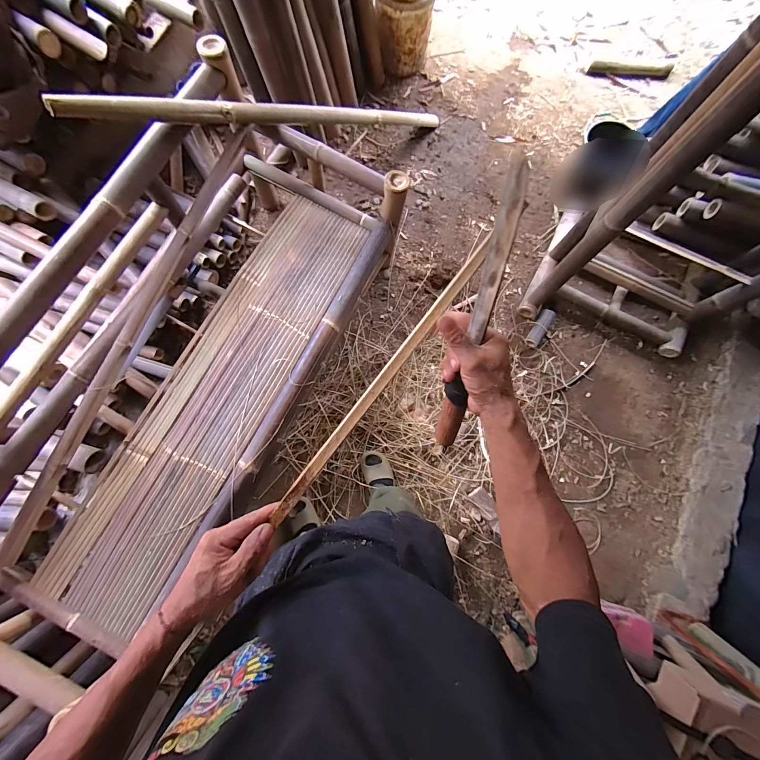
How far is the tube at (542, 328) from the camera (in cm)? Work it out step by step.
Opposite edges: (551, 309), (528, 347)
True span ≈ 19.8 cm
Apparent span = √((551 − 528)² + (347 − 309)²) = 44 px
Focal length ≈ 330 px
Depth = focal length × true span / apparent span = 330 × 19.8 / 44 = 148.5 cm
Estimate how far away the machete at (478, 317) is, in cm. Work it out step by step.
Opposite edges: (525, 153), (441, 446)
True span ≈ 35.0 cm
Apparent span = √((525 − 441)² + (446 − 153)²) = 305 px
Depth = focal length × true span / apparent span = 330 × 35.0 / 305 = 37.9 cm
